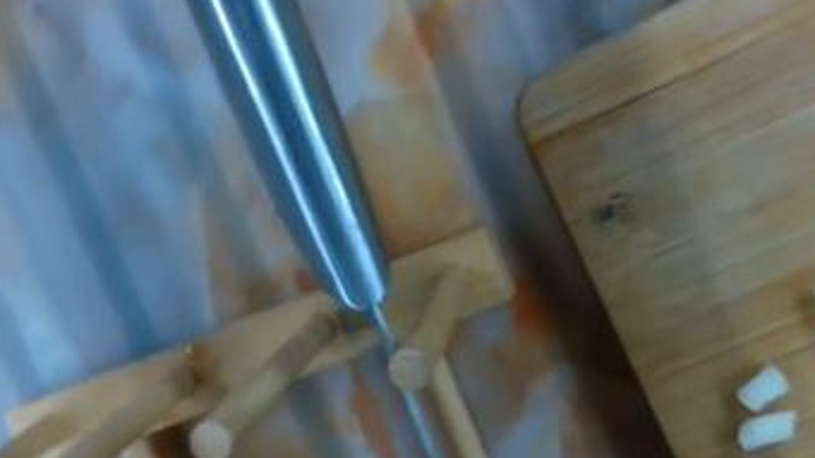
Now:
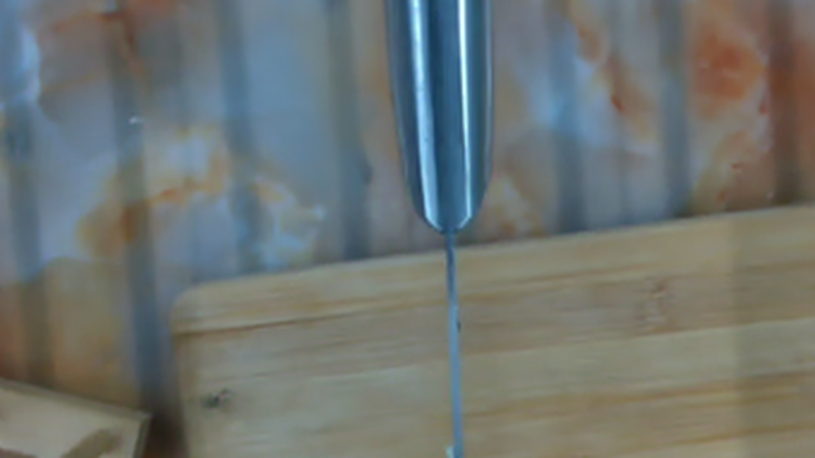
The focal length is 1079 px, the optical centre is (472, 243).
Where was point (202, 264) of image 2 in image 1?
[531, 55]
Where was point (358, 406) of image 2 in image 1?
[795, 162]
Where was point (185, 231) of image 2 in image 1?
[498, 20]
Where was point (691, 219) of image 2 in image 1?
out of view
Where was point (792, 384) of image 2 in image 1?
out of view
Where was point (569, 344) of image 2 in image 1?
out of view
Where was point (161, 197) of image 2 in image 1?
out of view
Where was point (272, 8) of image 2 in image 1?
out of view
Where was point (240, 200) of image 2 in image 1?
out of view
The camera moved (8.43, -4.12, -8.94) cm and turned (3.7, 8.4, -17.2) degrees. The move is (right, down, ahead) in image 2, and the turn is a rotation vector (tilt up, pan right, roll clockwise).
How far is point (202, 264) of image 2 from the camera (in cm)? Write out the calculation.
Match in image 1: (531, 55)
Lens distortion: small
Without the rotation = (531, 55) rotated by (-3.7, -8.4, 17.2) degrees = (417, 127)
Disparity in x = 417 − 202 = 215 px
Pixels from centre = 417 − 472 = -55 px
Depth = (focal length × move right − pixels from centre × move ahead) / disparity = (1079 × 8.43 − (-55) × (-8.94)) / 215 = (9095.97 − 491.7) / 215 = 8604.27 / 215 = 40.0 cm
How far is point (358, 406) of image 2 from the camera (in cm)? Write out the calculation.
Match in image 1: (795, 162)
Lens distortion: small
Without the rotation = (795, 162) rotated by (-3.7, -8.4, 17.2) degrees = (630, 305)
Disparity in x = 630 − 358 = 272 px
Pixels from centre = 630 − 472 = 158 px
Depth = (focal length × move right − pixels from centre × move ahead) / disparity = (1079 × 8.43 − 158 × (-8.94)) / 272 = (9095.97 − (-1412.52)) / 272 = 10508.49 / 272 = 38.6 cm
